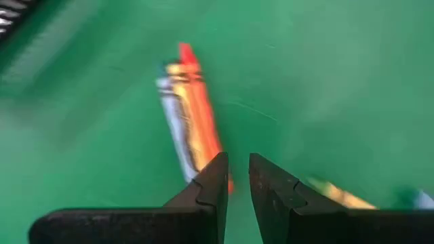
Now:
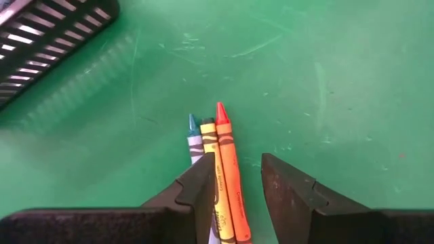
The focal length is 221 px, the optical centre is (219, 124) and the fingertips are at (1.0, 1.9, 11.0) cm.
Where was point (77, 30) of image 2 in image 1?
out of view
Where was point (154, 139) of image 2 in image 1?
[127, 86]
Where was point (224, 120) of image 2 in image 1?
[191, 60]
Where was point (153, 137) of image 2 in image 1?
[126, 84]
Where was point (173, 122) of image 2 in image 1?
[143, 67]
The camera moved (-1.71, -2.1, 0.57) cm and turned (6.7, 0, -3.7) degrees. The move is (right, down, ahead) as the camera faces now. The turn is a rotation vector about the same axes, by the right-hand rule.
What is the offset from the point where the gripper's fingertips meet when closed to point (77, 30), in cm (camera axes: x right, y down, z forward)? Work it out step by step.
Same point in image 1: out of view, so can't triangulate
Depth by eye: about 12.3 cm
Right of the camera = (x - centre x) * depth / focal length = (77 - 219) * 12.3 / 221 = -7.9 cm
Down from the camera = (y - centre y) * depth / focal length = (30 - 124) * 12.3 / 221 = -5.2 cm
Offset = (right, down, depth) - fingertips = (-7.9, -5.2, 12.3) - (1.0, 1.9, 11.0) = (-8.9, -7.1, 1.3) cm
Would the fingertips close on that exact spot? no
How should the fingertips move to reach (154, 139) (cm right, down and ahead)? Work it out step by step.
Same point in image 1: (127, 86)
Lens distortion: small
With the camera's turn undone = (127, 86) rotated by (-6.7, 0, 3.7) degrees = (130, 106)
Disparity in y = 106 - 139 = -33 px
Pixels from centre = 106 - 124 = -18 px
Depth = (focal length * move down - pixels from centre * move ahead) / disparity = (221 * (-2.1) - (-18) * 0.57) / (-33) = (-464.1 - (-10.26)) / (-33) = -453.84 / (-33) = 13.8 cm
Right of the camera = (x - centre x) * depth / focal length = (154 - 219) * 13.8 / 221 = -4.1 cm
Down from the camera = (y - centre y) * depth / focal length = (139 - 124) * 13.8 / 221 = 0.9 cm
Offset = (right, down, depth) - fingertips = (-4.1, 0.9, 13.8) - (1.0, 1.9, 11.0) = (-5.1, -1.0, 2.8) cm
Would the fingertips close on that exact spot? no
